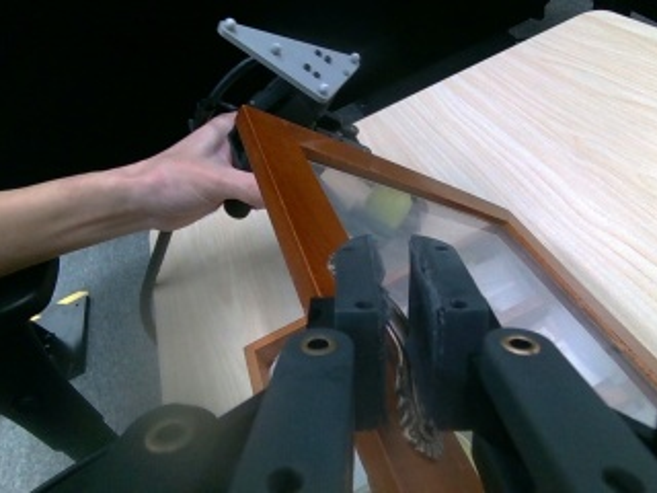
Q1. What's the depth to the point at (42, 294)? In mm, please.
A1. 384mm

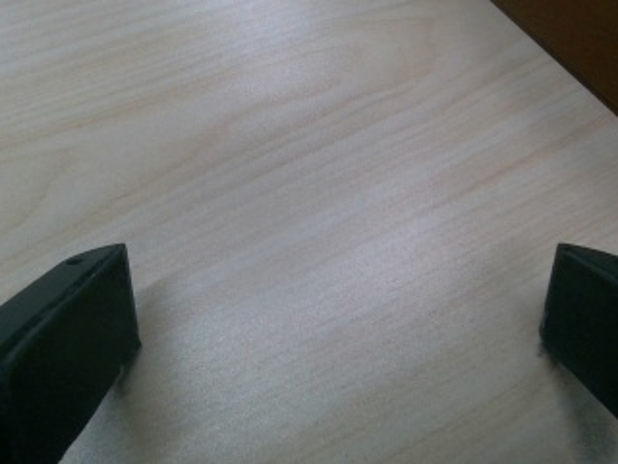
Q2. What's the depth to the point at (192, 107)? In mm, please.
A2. 129mm

